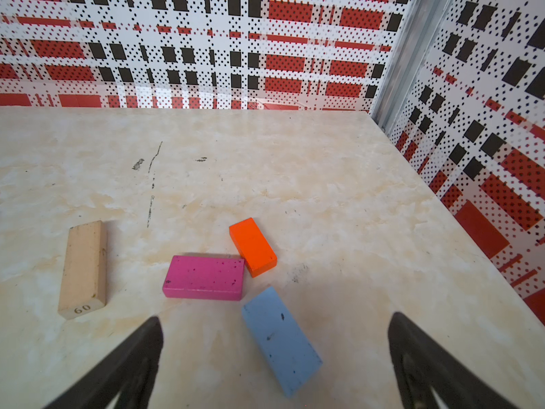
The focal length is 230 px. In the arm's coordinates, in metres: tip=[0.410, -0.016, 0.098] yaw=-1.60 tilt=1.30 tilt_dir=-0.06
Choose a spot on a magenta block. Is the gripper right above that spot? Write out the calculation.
Magenta block: at (204, 277)
Going straight down, the gripper lands at: (260, 384)
Offset right in the picture ~ -0.048 m
Offset up in the picture ~ 0.061 m
Picture right, in the arm's axes = (cos(yaw), sin(yaw)) = (cos(-1.60), sin(-1.60)) = (-0.029, -1.000)
Picture up, in the arm's axes = (-sin(yaw), cos(yaw)) = (1.000, -0.029)
Move = offset right * picture right + offset up * picture up = -0.048 * (-0.029, -1.000) + 0.061 * (1.000, -0.029) = (0.062, 0.046) m
Target = tip + move = (0.410, -0.016) + (0.062, 0.046) = (0.472, 0.030) m
Distance to move = sqrt(0.062**2 + 0.046**2) = 0.077 m
Lined up (within 0.02 m)? 0.077 >= 0.02, so no
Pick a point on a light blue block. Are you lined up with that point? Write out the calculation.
Light blue block: at (281, 340)
Going straight down, the gripper lands at: (260, 384)
Offset right in the picture ~ 0.013 m
Offset up in the picture ~ 0.020 m
Picture right, in the arm's axes = (cos(yaw), sin(yaw)) = (cos(-1.60), sin(-1.60)) = (-0.029, -1.000)
Picture up, in the arm's axes = (-sin(yaw), cos(yaw)) = (1.000, -0.029)
Move = offset right * picture right + offset up * picture up = 0.013 * (-0.029, -1.000) + 0.020 * (1.000, -0.029) = (0.020, -0.014) m
Target = tip + move = (0.410, -0.016) + (0.020, -0.014) = (0.430, -0.030) m
Distance to move = sqrt(0.020**2 + (-0.014)**2) = 0.024 m
Lined up (within 0.02 m)? 0.024 >= 0.02, so no
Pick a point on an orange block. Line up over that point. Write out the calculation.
Orange block: at (252, 246)
Going straight down, the gripper lands at: (260, 384)
Offset right in the picture ~ -0.011 m
Offset up in the picture ~ 0.092 m
Picture right, in the arm's axes = (cos(yaw), sin(yaw)) = (cos(-1.60), sin(-1.60)) = (-0.029, -1.000)
Picture up, in the arm's axes = (-sin(yaw), cos(yaw)) = (1.000, -0.029)
Move = offset right * picture right + offset up * picture up = -0.011 * (-0.029, -1.000) + 0.092 * (1.000, -0.029) = (0.092, 0.008) m
Target = tip + move = (0.410, -0.016) + (0.092, 0.008) = (0.502, -0.008) m
Distance to move = sqrt(0.092**2 + 0.008**2) = 0.092 m
Already lined up (within 0.02 m)? 0.092 >= 0.02, so no
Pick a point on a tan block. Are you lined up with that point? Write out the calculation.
Tan block: at (83, 269)
Going straight down, the gripper lands at: (260, 384)
Offset right in the picture ~ -0.142 m
Offset up in the picture ~ 0.062 m
Picture right, in the arm's axes = (cos(yaw), sin(yaw)) = (cos(-1.60), sin(-1.60)) = (-0.029, -1.000)
Picture up, in the arm's axes = (-sin(yaw), cos(yaw)) = (1.000, -0.029)
Move = offset right * picture right + offset up * picture up = -0.142 * (-0.029, -1.000) + 0.062 * (1.000, -0.029) = (0.066, 0.140) m
Target = tip + move = (0.410, -0.016) + (0.066, 0.140) = (0.476, 0.124) m
Distance to move = sqrt(0.066**2 + 0.140**2) = 0.155 m
Lined up (within 0.02 m)? 0.155 >= 0.02, so no
